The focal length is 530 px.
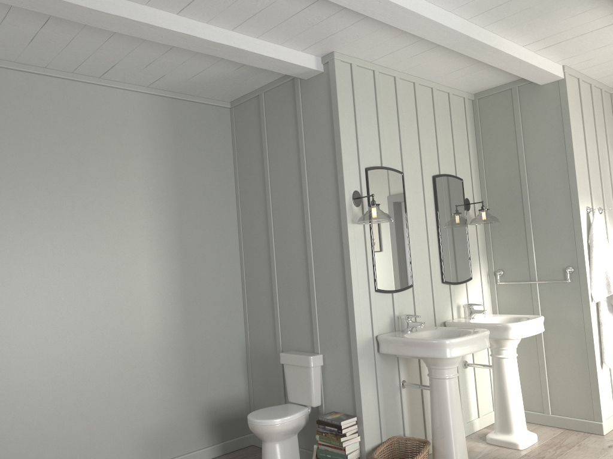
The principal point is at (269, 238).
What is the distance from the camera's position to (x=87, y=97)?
11.8 feet

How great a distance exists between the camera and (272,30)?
10.2 feet

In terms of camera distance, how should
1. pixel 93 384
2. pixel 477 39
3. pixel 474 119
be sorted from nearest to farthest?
pixel 477 39 → pixel 93 384 → pixel 474 119

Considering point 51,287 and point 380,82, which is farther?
point 380,82

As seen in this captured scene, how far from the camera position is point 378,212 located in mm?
3325

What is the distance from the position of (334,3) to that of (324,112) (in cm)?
84

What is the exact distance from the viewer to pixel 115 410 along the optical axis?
139 inches

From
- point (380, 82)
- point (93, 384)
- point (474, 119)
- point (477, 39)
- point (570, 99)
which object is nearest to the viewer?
point (477, 39)

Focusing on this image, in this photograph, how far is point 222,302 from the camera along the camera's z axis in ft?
13.6

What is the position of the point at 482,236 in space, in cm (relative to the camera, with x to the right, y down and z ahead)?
(181, -1, 451)

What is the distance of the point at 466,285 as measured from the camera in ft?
14.0

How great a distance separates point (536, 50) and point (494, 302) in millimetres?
2018

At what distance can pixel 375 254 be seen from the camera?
3.54m

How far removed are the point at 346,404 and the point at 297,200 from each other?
4.70 ft

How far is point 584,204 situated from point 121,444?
382 cm

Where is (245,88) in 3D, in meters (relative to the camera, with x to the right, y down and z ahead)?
(-0.18, -1.15, 4.07)

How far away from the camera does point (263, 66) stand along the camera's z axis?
3395mm

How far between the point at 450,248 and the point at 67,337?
2.86 m

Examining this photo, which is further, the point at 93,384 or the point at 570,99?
the point at 570,99

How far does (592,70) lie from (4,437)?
16.2 ft

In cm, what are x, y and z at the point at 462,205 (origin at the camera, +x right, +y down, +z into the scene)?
(157, -26, 432)

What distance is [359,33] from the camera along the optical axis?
10.6 feet

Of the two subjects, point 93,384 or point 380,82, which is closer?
point 93,384
